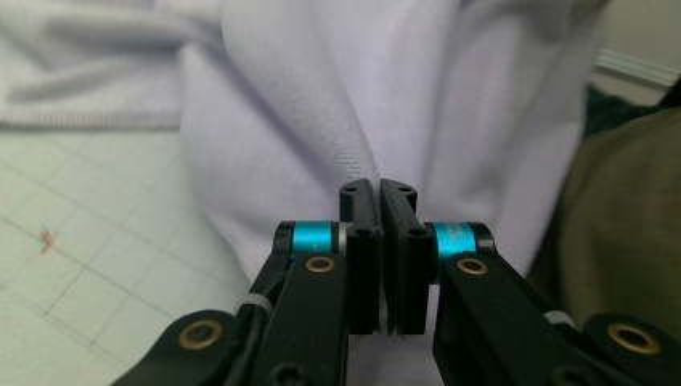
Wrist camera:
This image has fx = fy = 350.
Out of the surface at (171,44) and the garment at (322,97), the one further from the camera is the surface at (171,44).
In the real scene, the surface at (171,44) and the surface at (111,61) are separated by 0.039m, point to point.
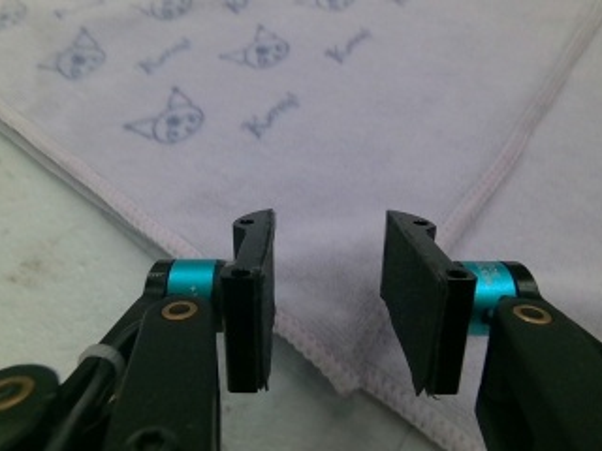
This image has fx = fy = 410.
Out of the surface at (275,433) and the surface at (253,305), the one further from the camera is the surface at (275,433).
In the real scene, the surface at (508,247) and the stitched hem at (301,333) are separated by 0.070m, point to point.
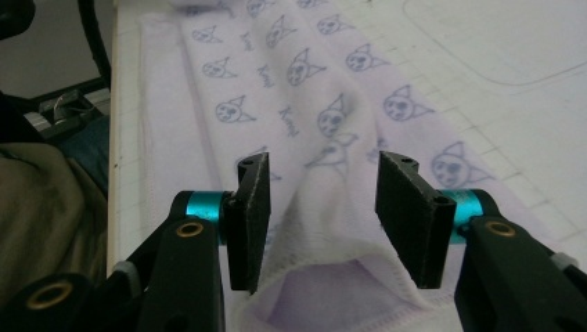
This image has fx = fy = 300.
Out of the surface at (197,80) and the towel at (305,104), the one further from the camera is the surface at (197,80).
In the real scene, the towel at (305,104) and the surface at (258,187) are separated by 0.144m, point to point.
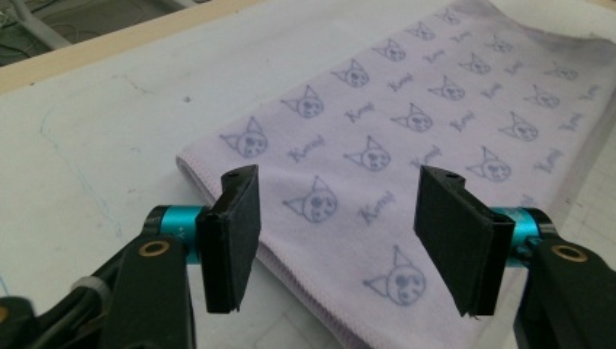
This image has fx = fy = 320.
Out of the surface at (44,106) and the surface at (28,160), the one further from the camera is the surface at (44,106).
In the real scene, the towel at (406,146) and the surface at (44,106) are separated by 0.266m, point to point.
